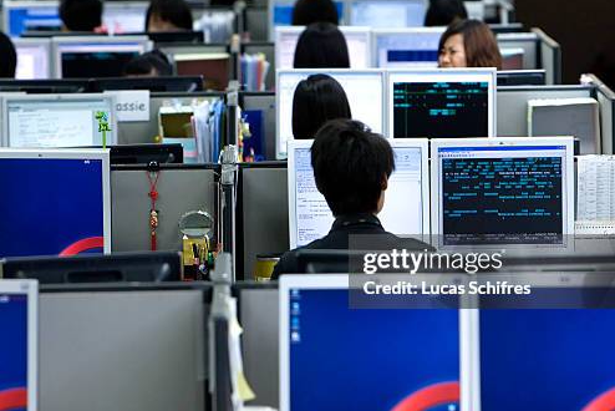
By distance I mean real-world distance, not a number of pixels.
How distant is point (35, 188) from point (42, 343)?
204 cm

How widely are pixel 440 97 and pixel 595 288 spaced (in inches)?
164

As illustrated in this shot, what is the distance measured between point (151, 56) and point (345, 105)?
2862 millimetres

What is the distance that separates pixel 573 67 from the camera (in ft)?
65.2

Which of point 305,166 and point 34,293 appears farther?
point 305,166

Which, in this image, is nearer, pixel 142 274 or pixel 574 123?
pixel 142 274

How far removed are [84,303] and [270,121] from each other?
4.72 meters

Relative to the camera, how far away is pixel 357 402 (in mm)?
5006

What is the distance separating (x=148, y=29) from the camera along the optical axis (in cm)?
1387

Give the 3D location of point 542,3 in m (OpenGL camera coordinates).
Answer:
(1.84, 1.59, -20.13)

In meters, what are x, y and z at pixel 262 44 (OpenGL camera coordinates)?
(-0.23, 0.81, -12.82)

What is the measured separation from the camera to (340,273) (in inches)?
207

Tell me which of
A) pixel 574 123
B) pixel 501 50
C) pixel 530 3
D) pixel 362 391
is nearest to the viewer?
pixel 362 391

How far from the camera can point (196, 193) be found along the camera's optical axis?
778cm

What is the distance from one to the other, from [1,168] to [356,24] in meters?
7.38

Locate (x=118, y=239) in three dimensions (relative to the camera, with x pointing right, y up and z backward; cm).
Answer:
(-58, -10, -784)

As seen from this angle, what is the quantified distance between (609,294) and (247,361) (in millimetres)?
766

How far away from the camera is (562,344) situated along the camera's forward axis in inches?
197

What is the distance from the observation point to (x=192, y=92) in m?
9.83

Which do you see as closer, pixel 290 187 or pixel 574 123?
pixel 290 187

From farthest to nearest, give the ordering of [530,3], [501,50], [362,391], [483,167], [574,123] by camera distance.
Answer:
1. [530,3]
2. [501,50]
3. [574,123]
4. [483,167]
5. [362,391]

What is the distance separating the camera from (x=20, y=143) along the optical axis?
29.9ft

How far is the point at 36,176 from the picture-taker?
7202 millimetres
